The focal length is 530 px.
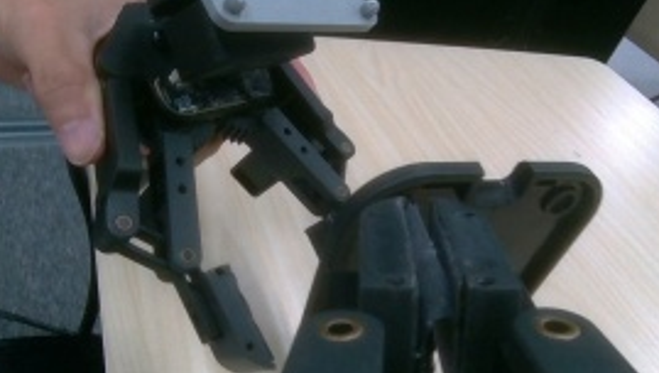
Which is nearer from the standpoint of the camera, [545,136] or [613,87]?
[545,136]

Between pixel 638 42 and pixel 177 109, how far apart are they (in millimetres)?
1733

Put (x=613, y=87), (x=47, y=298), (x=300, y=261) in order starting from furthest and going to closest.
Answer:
(x=47, y=298), (x=613, y=87), (x=300, y=261)

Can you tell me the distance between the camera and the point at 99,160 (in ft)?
0.61

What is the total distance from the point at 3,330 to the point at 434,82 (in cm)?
78.9

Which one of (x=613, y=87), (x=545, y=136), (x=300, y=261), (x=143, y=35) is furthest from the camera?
(x=613, y=87)

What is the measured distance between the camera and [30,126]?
1210 mm

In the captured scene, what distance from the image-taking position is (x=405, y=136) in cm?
41.7

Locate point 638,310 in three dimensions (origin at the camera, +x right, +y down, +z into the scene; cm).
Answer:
(20.1, 8.0, 32.9)

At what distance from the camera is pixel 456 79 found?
0.51 m

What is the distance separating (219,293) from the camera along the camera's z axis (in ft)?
0.59

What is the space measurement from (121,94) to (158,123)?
0.049 feet

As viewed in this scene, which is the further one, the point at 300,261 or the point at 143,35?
the point at 300,261

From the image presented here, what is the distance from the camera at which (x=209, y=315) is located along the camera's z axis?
0.18 m

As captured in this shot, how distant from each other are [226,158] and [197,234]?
0.17 metres

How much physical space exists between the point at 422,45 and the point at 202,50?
39.3 cm

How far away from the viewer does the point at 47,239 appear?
1.01 m

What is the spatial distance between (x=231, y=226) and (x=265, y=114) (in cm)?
10.9

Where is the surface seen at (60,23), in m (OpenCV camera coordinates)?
(-0.094, -0.057, 0.194)

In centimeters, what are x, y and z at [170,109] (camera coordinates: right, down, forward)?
(-5.5, -2.7, 18.9)

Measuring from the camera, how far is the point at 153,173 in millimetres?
193

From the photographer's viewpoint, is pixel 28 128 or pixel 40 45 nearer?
pixel 40 45

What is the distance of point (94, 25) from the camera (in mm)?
196
